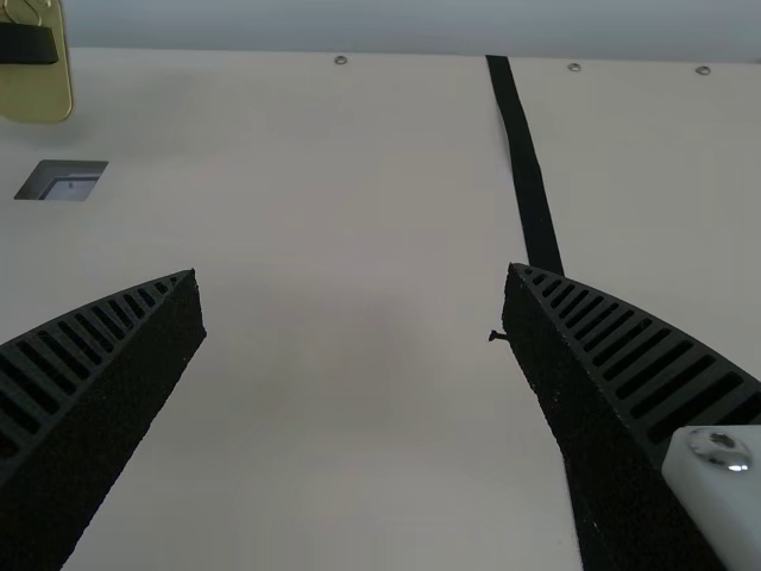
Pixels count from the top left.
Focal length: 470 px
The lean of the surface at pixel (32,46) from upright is 34 degrees.
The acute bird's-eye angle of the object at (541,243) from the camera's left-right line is 89 degrees.
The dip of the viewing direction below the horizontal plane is 54 degrees.
